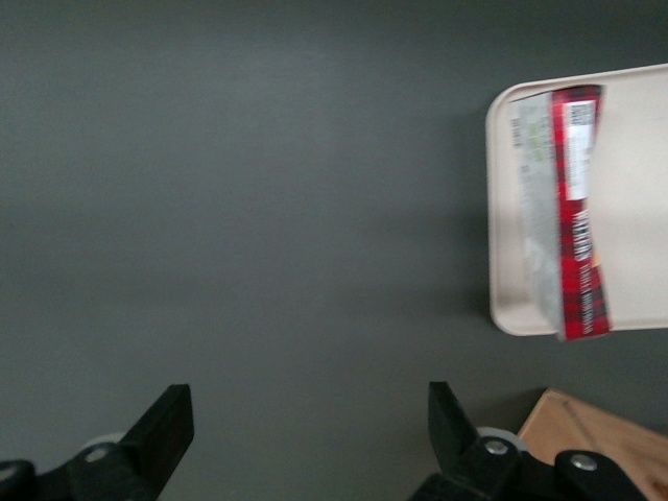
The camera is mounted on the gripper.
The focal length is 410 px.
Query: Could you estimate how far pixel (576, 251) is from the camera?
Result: 32.9 cm
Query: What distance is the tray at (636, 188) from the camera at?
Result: 40.7 cm
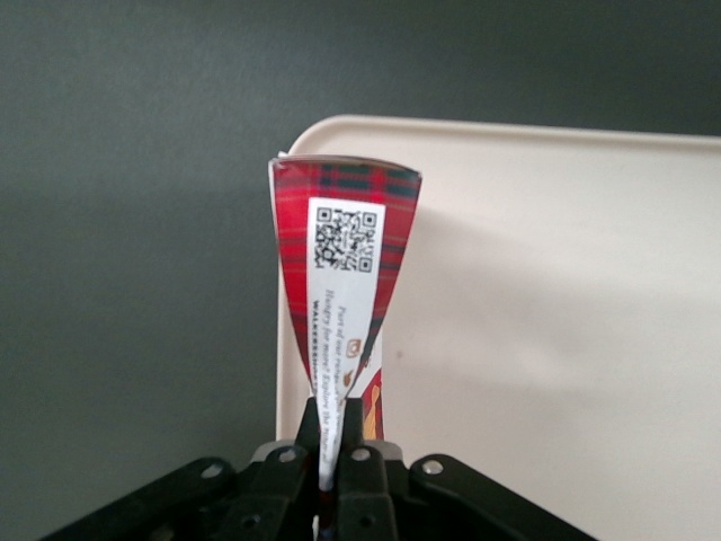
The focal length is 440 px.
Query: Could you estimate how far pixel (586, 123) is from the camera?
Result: 23.3 cm
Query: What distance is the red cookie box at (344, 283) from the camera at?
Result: 11.1 cm
